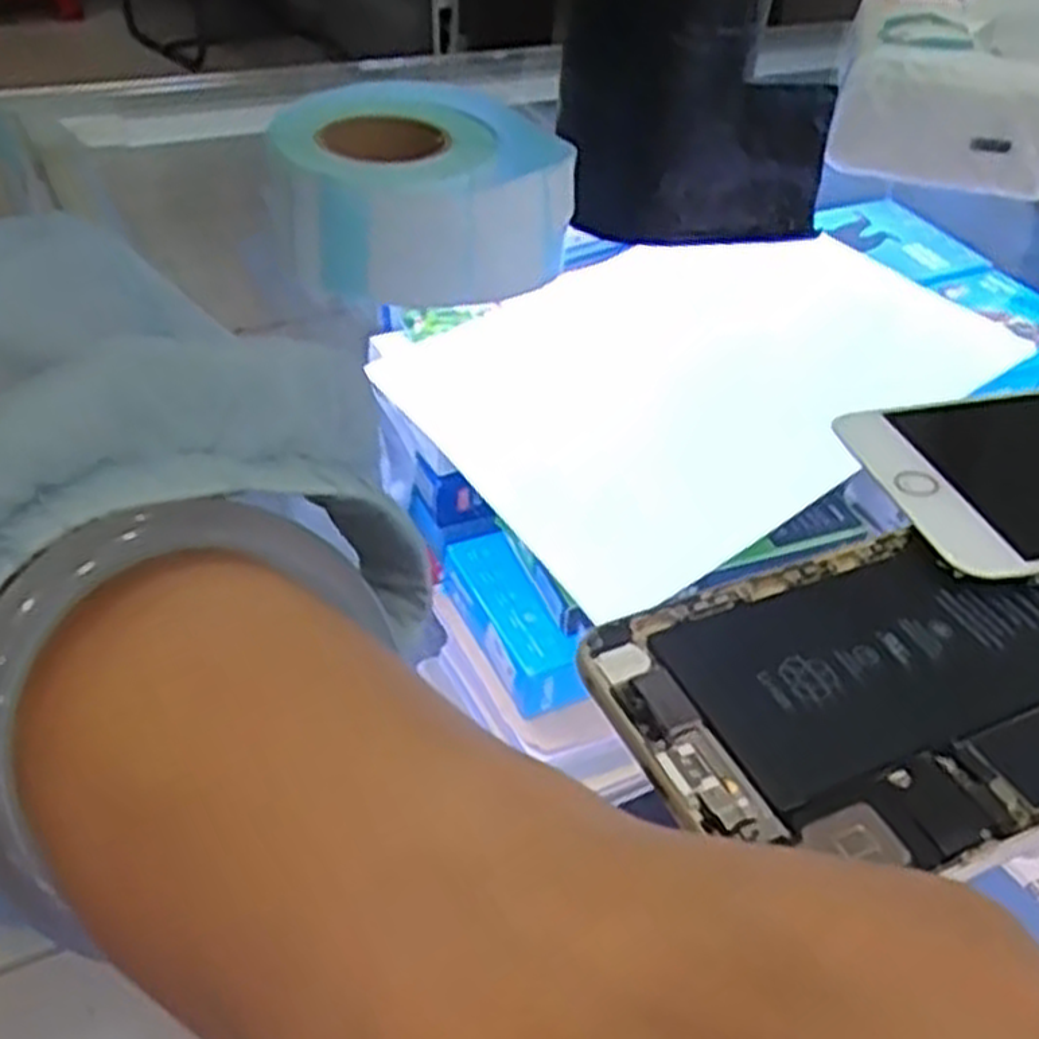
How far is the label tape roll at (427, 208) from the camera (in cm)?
35.2
